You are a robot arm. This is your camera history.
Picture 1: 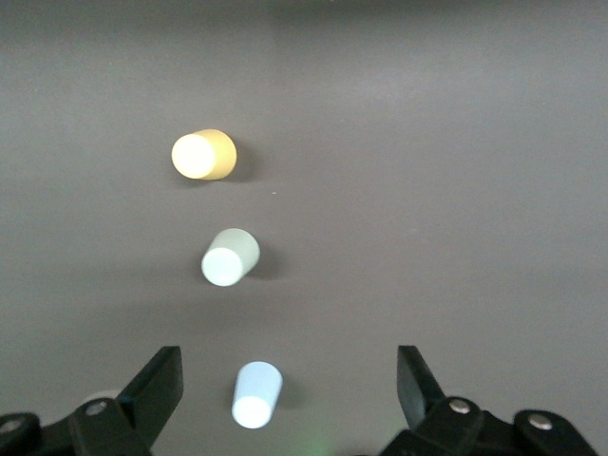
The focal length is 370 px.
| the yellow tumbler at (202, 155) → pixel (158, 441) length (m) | 0.546 |
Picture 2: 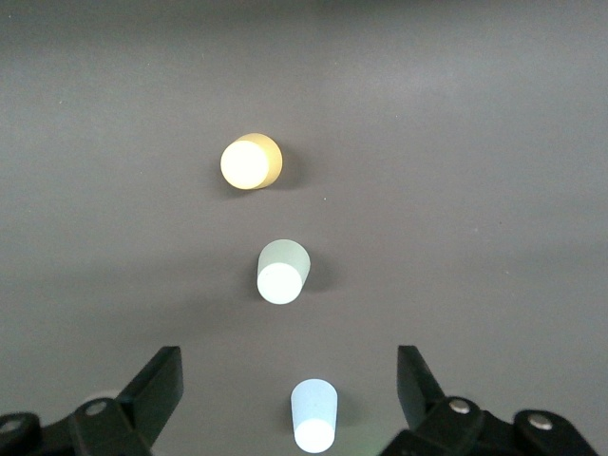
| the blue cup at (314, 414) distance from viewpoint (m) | 0.524 |
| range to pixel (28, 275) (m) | 0.545 |
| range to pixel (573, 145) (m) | 0.510 |
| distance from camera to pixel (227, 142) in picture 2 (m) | 0.505 |
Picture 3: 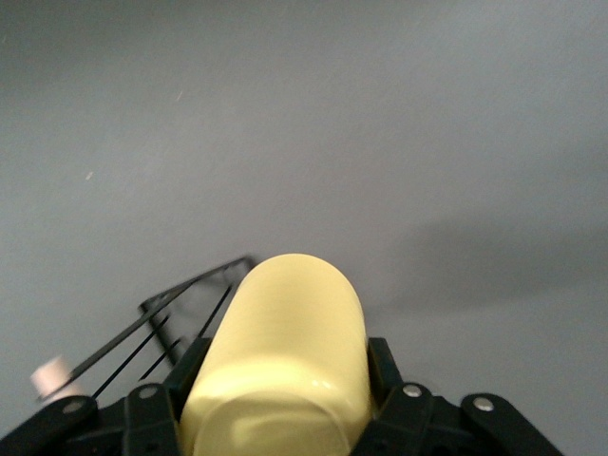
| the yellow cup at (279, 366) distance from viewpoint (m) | 0.108 |
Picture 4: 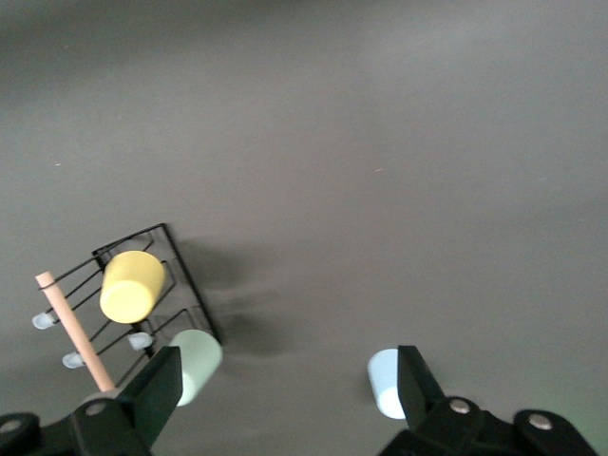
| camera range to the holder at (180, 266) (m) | 0.584 |
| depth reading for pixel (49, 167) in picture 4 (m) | 0.555 |
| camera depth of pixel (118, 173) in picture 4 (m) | 0.550 |
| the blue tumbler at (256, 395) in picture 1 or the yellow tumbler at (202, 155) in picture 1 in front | yellow tumbler |
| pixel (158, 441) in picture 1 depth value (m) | 0.674 |
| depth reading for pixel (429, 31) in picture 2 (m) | 0.474 |
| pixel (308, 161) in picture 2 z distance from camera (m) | 0.512 |
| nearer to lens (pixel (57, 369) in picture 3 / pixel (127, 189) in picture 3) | pixel (57, 369) in picture 3 |
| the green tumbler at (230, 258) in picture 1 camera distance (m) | 0.500 |
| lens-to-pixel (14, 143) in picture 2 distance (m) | 0.502 |
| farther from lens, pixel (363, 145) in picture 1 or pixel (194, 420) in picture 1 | pixel (194, 420) in picture 1 |
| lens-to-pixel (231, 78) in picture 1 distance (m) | 0.530 |
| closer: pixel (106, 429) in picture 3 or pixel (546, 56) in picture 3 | pixel (106, 429) in picture 3 |
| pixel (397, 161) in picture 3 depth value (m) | 0.318 |
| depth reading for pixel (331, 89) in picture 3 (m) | 0.314 |
